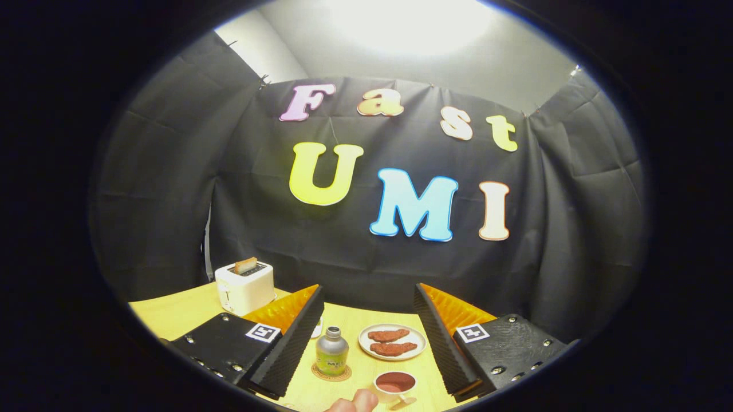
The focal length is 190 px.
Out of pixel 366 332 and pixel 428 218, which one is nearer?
pixel 366 332

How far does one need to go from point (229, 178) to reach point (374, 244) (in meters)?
0.844

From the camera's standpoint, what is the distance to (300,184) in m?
0.753

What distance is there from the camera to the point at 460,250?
70.2cm

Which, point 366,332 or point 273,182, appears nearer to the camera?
point 366,332

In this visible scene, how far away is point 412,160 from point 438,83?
68.0 centimetres

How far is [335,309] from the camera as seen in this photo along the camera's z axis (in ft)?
2.123

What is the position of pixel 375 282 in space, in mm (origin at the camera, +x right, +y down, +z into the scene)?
(16, 316, 705)

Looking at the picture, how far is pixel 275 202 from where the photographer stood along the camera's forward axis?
0.754 metres

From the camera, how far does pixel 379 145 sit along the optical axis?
0.759 m

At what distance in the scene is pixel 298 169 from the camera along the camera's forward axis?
75.9 cm

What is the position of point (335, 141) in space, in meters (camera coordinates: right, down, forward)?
(-0.161, -0.371, 0.771)

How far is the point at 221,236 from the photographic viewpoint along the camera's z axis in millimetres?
756

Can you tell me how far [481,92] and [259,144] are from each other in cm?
136.2

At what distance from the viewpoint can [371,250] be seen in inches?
28.24

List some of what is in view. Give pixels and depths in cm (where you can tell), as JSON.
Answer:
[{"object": "small silver bottle", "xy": [332, 352]}, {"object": "white toaster", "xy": [244, 286], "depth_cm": 40.1}, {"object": "white cup", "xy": [395, 384]}, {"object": "white plate", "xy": [392, 342], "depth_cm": 43.1}, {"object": "round brown coaster", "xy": [344, 375]}, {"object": "yellow table", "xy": [184, 312]}]

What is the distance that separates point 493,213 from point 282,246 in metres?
0.945
